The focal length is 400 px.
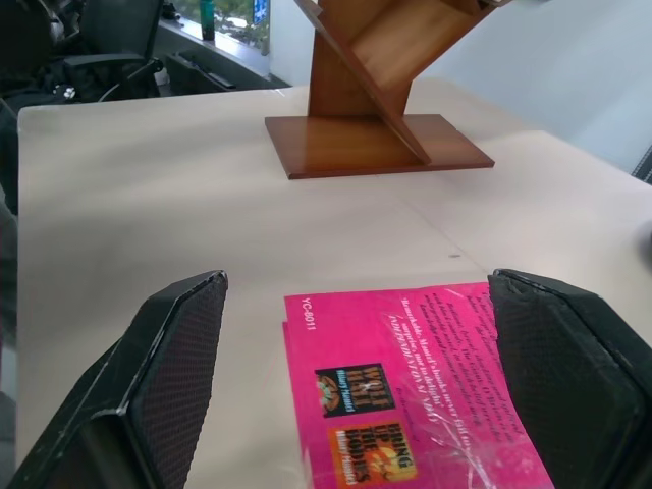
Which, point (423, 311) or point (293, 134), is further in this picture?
point (293, 134)

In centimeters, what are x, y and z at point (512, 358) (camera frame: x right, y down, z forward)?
(4.2, 2.5, 8.8)

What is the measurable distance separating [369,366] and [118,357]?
0.20 metres

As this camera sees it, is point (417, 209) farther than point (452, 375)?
Yes

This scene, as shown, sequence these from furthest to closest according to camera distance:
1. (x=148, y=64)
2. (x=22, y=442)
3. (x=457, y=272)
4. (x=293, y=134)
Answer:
(x=148, y=64)
(x=293, y=134)
(x=457, y=272)
(x=22, y=442)

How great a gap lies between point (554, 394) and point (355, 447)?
0.539ft

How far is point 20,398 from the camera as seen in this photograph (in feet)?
0.78

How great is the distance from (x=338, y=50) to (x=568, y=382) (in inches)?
16.10

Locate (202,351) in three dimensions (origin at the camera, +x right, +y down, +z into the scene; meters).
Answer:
(-0.024, 0.022, 0.083)

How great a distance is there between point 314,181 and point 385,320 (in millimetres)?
217

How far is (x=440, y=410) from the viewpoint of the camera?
0.23 meters

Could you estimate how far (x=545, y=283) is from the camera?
83 mm

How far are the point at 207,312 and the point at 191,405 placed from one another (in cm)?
2.1

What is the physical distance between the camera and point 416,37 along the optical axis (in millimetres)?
444

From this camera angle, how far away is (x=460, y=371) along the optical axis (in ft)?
0.81

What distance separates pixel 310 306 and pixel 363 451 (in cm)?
9.8

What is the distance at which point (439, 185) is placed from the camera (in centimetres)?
46.0

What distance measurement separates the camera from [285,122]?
541 millimetres

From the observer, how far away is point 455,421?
0.752ft

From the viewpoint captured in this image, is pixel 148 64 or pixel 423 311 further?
pixel 148 64

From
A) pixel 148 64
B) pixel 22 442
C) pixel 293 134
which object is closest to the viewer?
pixel 22 442

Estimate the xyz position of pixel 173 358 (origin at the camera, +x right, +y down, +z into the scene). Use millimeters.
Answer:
(-25, 19, 68)

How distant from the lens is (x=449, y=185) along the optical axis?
0.46 metres
